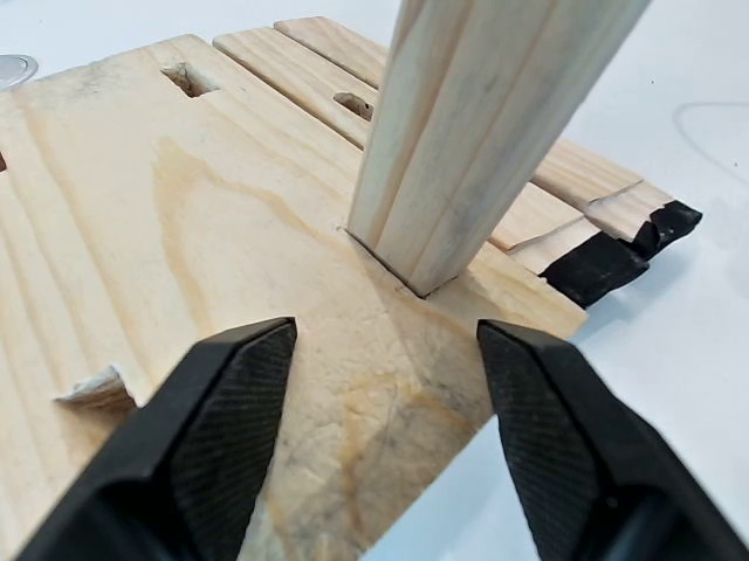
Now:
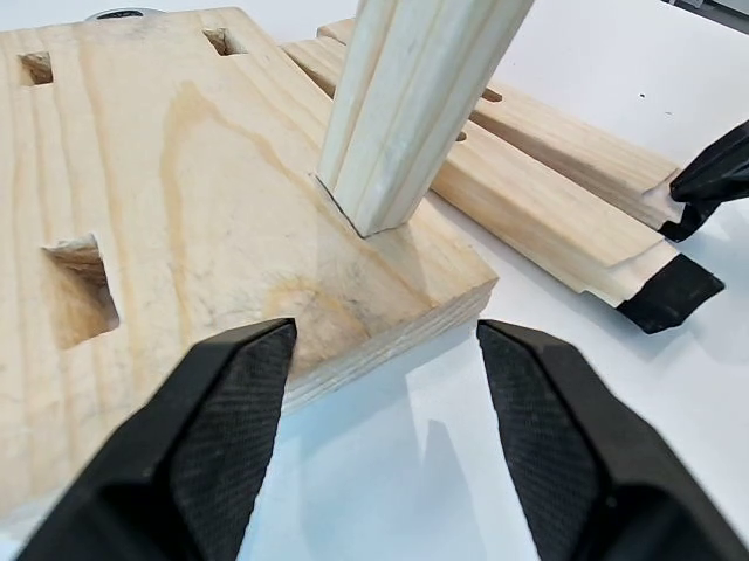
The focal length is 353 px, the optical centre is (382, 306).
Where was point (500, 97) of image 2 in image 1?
hidden
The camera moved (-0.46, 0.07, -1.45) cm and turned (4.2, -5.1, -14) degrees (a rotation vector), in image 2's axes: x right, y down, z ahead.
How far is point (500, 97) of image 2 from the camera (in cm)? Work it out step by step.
In image 1: hidden, so can't triangulate
Depth by eye: about 19.9 cm
